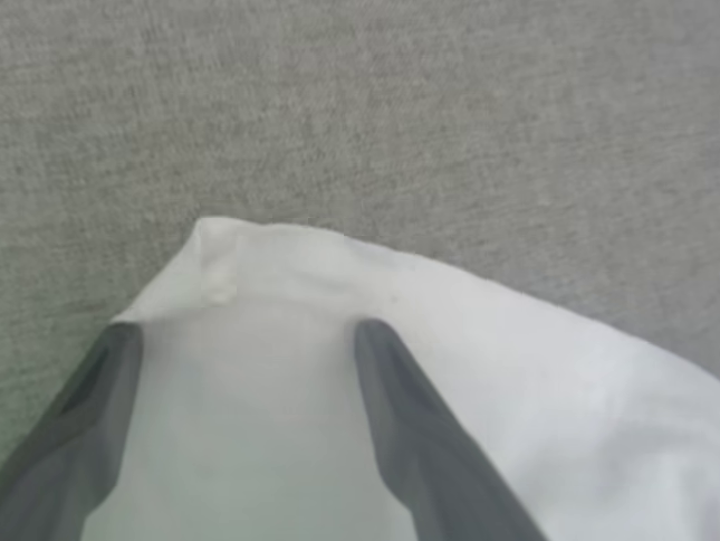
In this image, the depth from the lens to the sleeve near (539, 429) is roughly 13 cm.
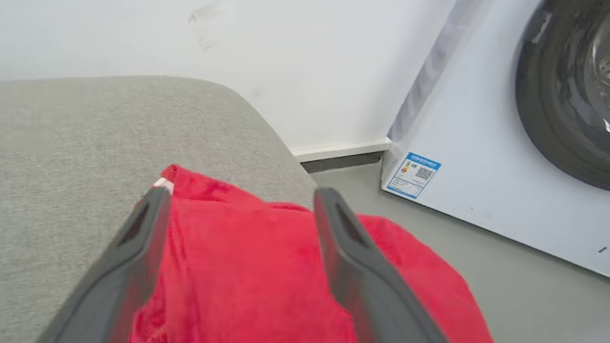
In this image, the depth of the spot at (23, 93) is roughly 28 cm.
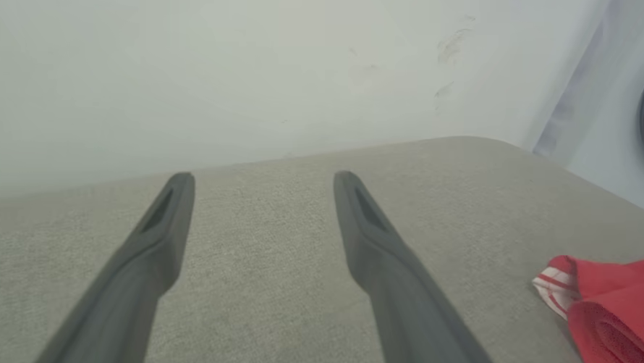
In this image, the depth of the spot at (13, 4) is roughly 32 cm.
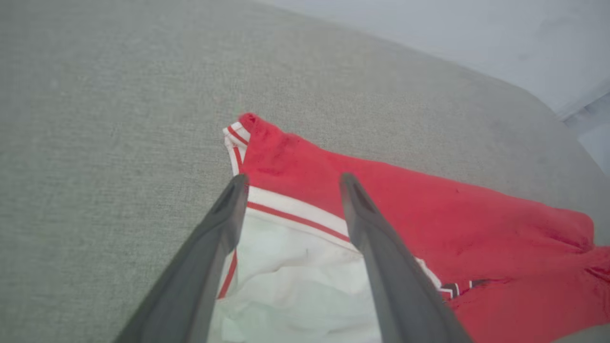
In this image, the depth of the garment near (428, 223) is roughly 21 cm.
